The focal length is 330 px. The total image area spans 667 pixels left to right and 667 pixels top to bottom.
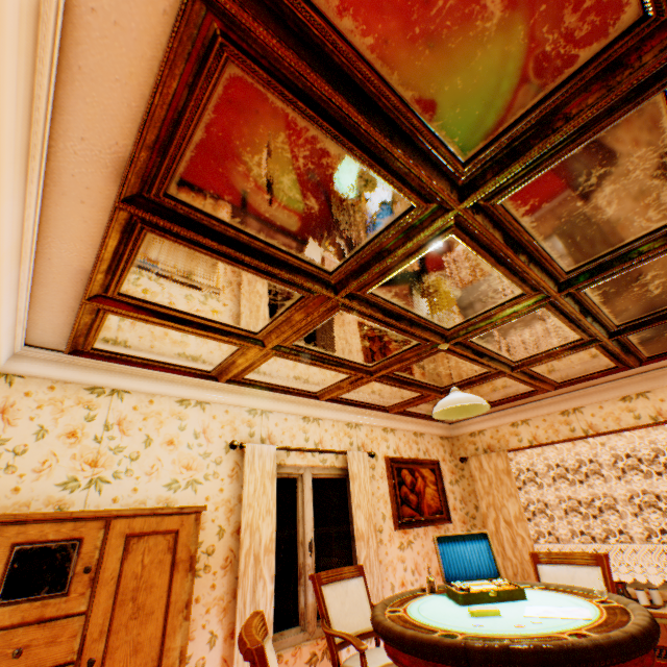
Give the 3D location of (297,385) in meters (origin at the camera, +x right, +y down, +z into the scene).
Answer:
(-0.44, 0.63, 4.09)

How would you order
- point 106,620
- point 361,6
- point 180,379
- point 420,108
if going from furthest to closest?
point 180,379, point 106,620, point 420,108, point 361,6

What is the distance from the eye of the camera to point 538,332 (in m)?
3.29

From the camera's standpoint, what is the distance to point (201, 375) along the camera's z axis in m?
3.56

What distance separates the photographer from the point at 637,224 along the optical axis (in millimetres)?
2055

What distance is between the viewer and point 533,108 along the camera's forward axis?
1394 mm

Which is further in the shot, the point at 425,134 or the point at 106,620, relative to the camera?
the point at 106,620

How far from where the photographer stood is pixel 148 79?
48.5 inches

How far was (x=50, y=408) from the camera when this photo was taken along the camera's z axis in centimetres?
285

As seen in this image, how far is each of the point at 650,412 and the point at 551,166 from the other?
480cm

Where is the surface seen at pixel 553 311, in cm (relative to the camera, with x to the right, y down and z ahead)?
(190, -19, 288)

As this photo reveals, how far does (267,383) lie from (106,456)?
5.44ft

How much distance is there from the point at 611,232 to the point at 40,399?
4.46m

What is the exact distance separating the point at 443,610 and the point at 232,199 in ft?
9.32

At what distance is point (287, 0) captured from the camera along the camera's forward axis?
104 cm

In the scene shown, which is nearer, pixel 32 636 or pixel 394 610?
pixel 32 636

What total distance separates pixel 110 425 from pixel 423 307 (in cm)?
301

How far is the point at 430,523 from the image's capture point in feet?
17.0

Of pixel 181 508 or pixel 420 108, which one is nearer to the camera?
pixel 420 108

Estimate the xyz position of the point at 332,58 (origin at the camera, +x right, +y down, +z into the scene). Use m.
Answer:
(0.00, -0.98, 1.19)

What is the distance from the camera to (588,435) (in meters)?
4.93

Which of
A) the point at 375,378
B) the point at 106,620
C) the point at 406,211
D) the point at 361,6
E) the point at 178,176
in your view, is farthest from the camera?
the point at 375,378

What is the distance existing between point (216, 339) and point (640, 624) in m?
3.15
